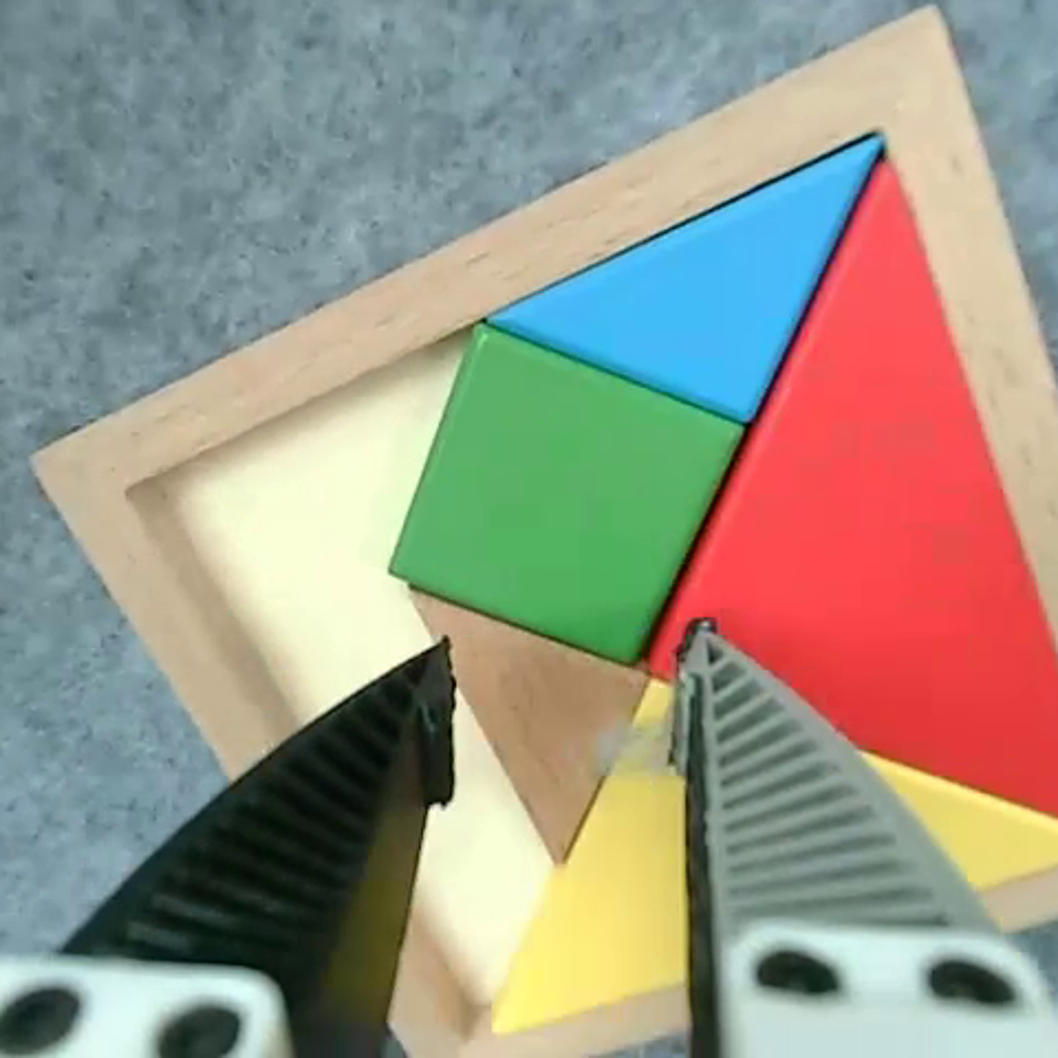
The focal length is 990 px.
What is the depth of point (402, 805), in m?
0.109
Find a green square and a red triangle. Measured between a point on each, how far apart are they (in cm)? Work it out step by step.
Green square: pixel (569, 479), depth ~ 12.6 cm
Red triangle: pixel (858, 556), depth ~ 12.6 cm
Offset in the image plane ~ 3.8 cm
Depth offset = 12.6 - 12.6 = 0.0 cm
Straight-line distance = sqrt(offset in the image plane**2 + depth offset**2) = sqrt(3.8**2 + 0.0**2) = 3.8 cm
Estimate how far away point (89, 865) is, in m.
0.165
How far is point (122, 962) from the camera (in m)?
0.077
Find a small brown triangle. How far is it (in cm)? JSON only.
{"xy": [549, 704], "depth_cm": 13.6}
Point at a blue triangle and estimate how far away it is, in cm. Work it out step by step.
Pixel: (693, 314)
Edges: (683, 226), (762, 394)
Size in the image = sqrt((762 - 683)**2 + (394 - 226)**2) = 186 px
Real size ~ 2.2 cm
Depth = focal length * real size / size in the image = 990 * 2.2 / 186 = 11.7 cm
